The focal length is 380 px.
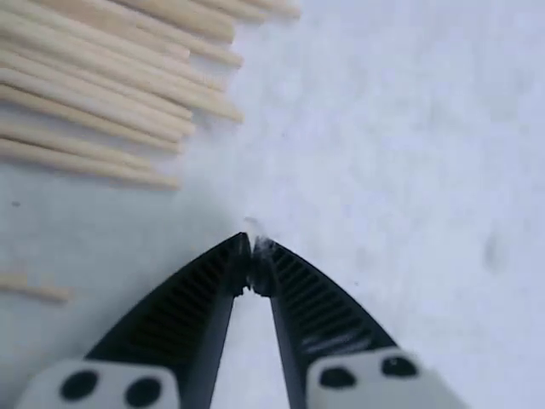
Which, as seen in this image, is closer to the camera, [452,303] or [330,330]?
[330,330]

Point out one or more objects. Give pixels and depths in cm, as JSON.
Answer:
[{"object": "chopsticks", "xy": [103, 112], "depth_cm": 13.5}]

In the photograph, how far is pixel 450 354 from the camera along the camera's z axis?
0.158 meters

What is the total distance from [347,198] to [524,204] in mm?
85

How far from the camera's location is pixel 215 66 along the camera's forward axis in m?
0.150

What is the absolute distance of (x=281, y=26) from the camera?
15.8 centimetres

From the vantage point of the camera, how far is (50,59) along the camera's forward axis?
0.133 meters

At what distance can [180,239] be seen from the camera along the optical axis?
141mm

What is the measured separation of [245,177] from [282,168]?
15 millimetres

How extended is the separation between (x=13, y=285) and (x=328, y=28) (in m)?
0.153

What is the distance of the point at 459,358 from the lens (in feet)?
0.519

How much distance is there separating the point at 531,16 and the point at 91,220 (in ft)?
0.718

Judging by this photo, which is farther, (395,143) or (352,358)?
(395,143)

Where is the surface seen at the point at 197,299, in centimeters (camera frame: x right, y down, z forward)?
(-2.2, 2.5, 10.3)

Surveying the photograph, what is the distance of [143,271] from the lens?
13.7cm

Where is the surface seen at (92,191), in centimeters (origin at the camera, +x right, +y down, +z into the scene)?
(-6.7, -0.5, 13.6)

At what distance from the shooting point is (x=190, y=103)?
141 millimetres
